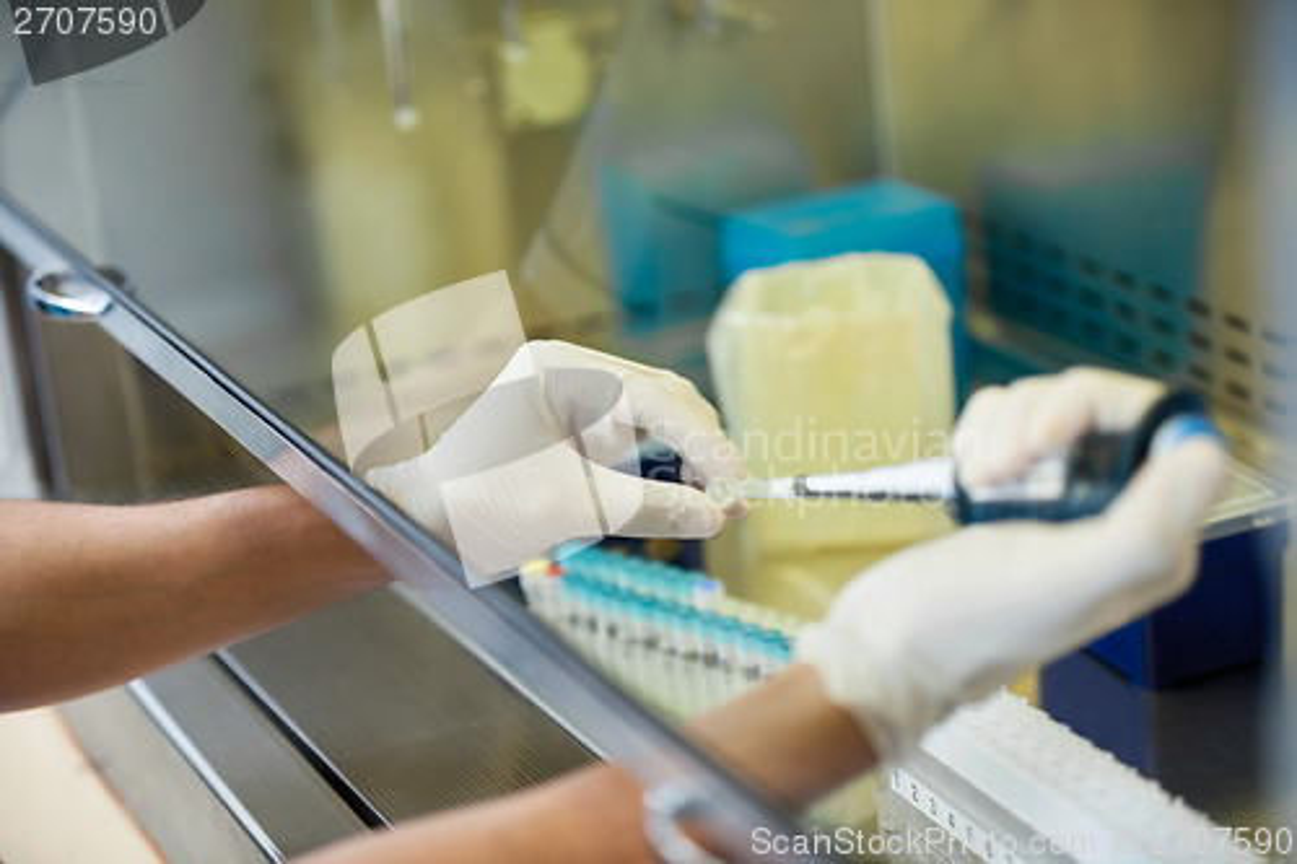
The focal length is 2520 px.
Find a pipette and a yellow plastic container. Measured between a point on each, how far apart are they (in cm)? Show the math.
Pipette: pixel (1005, 499), depth: about 112.3 cm
Yellow plastic container: pixel (836, 390), depth: about 151.5 cm
Gap in the image plane: about 7.2 cm
Depth gap = 151.5 - 112.3 = 39.2 cm
Distance = sqrt(gap in the image plane^2 + depth gap^2) = sqrt(7.2^2 + 39.2^2) = 39.9 cm
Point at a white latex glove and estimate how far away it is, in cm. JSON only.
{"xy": [1015, 569], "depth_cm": 110.5}
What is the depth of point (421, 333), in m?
1.552
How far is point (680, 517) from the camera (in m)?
1.329
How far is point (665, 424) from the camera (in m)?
1.325
